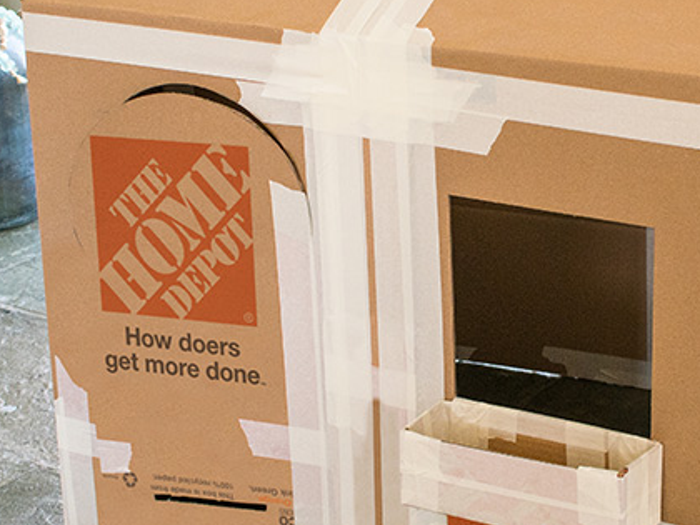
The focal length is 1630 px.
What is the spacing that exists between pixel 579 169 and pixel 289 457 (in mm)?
506

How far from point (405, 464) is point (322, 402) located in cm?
15

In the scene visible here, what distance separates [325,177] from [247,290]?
17 cm

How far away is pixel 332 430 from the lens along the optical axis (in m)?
1.82

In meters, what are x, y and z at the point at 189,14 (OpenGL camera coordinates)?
(-0.17, 0.27, -1.75)

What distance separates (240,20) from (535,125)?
35 cm

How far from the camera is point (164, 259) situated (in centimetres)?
184

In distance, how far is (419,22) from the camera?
1.66 m

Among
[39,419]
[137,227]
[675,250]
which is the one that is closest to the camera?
[675,250]

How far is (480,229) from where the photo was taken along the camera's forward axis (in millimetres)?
2377

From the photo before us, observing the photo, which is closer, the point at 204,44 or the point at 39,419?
the point at 204,44

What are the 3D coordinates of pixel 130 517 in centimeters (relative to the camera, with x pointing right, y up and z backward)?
(-26, -31, -197)

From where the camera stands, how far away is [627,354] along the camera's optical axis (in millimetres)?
2374

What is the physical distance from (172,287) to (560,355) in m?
0.75

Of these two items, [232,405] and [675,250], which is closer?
[675,250]

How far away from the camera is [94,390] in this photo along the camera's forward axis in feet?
6.35

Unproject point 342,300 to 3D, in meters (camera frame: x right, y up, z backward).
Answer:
(-0.01, -0.04, -1.77)

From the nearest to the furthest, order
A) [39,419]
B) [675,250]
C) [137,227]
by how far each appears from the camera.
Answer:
1. [675,250]
2. [137,227]
3. [39,419]

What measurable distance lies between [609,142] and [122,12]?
1.85 feet

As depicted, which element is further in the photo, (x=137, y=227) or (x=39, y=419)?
(x=39, y=419)

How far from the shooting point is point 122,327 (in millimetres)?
1891

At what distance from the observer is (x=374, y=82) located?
1.67 metres

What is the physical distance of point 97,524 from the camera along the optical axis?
200cm
